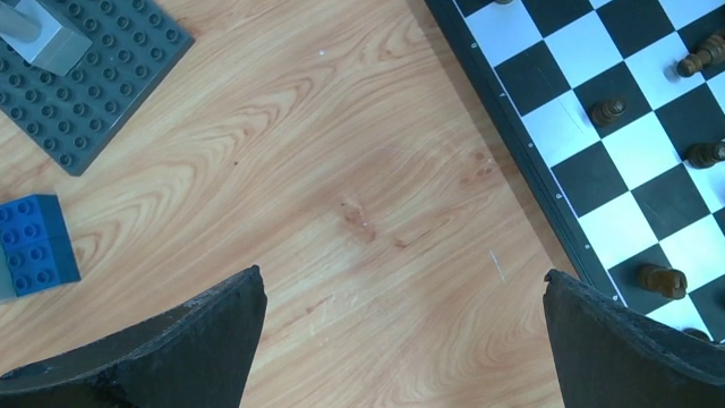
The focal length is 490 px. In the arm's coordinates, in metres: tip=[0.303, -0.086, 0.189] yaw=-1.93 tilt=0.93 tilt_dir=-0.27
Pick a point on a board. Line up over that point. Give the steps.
Board: pixel (537, 186)
Where the gripper would land: (434, 257)
Offset right in the picture ≈ 0.063 m
Offset up in the picture ≈ 0.046 m
Picture right, in the arm's axes = (cos(yaw), sin(yaw)) = (cos(-1.93), sin(-1.93)) = (-0.352, -0.936)
Picture up, in the arm's axes = (-sin(yaw), cos(yaw)) = (0.936, -0.352)
Move = offset right · picture right + offset up · picture up = 0.063 · (-0.352, -0.936) + 0.046 · (0.936, -0.352) = (0.021, -0.075) m
Goal = tip + move = (0.303, -0.086) + (0.021, -0.075) = (0.324, -0.161) m
Distance to move = √(0.021² + (-0.075)²) = 0.078 m
Lined up before the move (within 0.02 m)? 0.078 ≥ 0.02, so no
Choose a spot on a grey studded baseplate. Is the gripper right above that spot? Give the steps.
Grey studded baseplate: pixel (90, 96)
Where the gripper would land: (434, 257)
Offset right in the picture ≈ -0.238 m
Offset up in the picture ≈ 0.106 m
Picture right, in the arm's axes = (cos(yaw), sin(yaw)) = (cos(-1.93), sin(-1.93)) = (-0.352, -0.936)
Picture up, in the arm's axes = (-sin(yaw), cos(yaw)) = (0.936, -0.352)
Move = offset right · picture right + offset up · picture up = -0.238 · (-0.352, -0.936) + 0.106 · (0.936, -0.352) = (0.183, 0.185) m
Goal = tip + move = (0.303, -0.086) + (0.183, 0.185) = (0.486, 0.099) m
Distance to move = √(0.183² + 0.185²) = 0.260 m
Lined up (within 0.02 m)? 0.260 ≥ 0.02, so no
